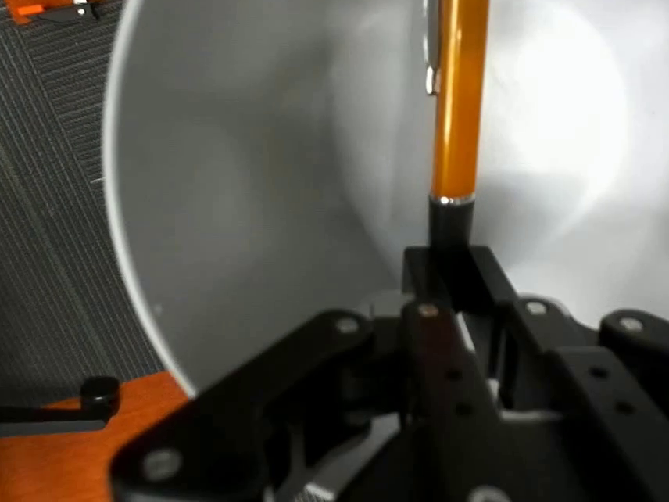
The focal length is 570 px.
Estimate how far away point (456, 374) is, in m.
0.097
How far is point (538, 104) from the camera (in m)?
0.175
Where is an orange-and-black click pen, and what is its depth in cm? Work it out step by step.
Pixel: (460, 61)
Edges: (434, 91), (481, 94)
Span in the image = √((481 − 434)² + (94 − 91)²) = 47 px
True span ≈ 1.1 cm
Depth = focal length × true span ÷ span in the image = 570 × 1.1 ÷ 47 = 13.3 cm
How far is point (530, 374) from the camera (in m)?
0.113
